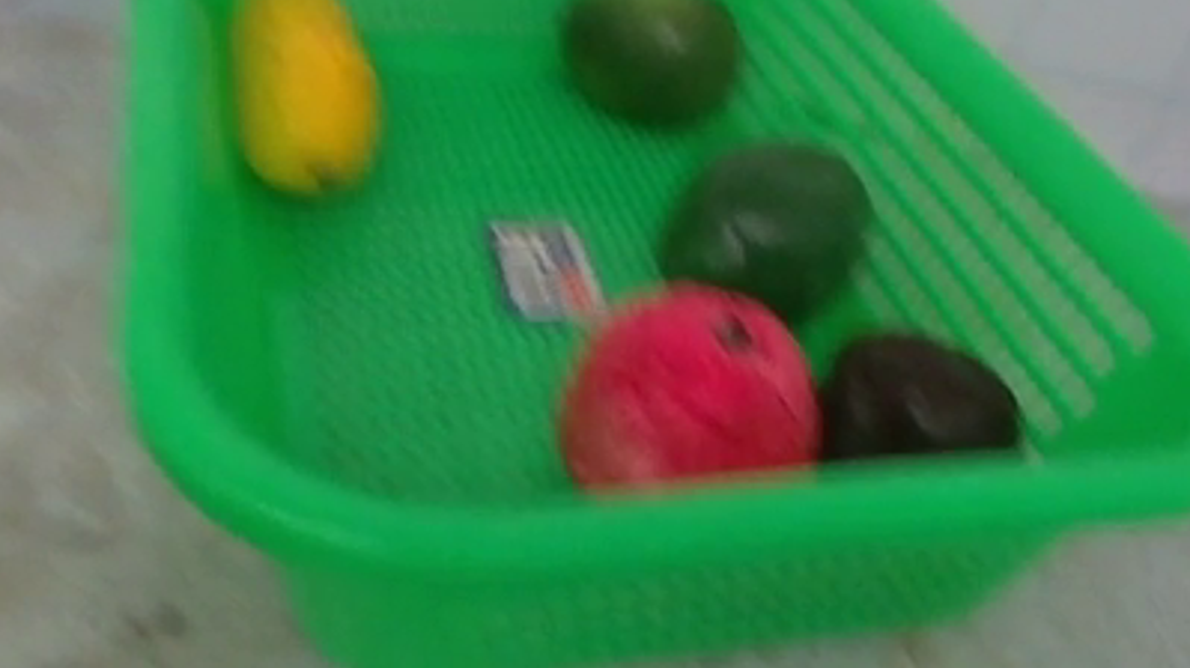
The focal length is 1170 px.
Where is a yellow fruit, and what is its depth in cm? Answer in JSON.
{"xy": [305, 82], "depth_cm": 38.2}
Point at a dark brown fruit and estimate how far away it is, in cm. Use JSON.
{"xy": [917, 401], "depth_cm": 30.4}
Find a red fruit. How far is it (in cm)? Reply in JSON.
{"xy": [687, 389], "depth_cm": 28.0}
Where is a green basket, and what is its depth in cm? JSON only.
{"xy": [490, 553], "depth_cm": 19.1}
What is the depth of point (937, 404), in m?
0.304
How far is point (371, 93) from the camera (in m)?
0.404
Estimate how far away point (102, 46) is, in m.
0.476
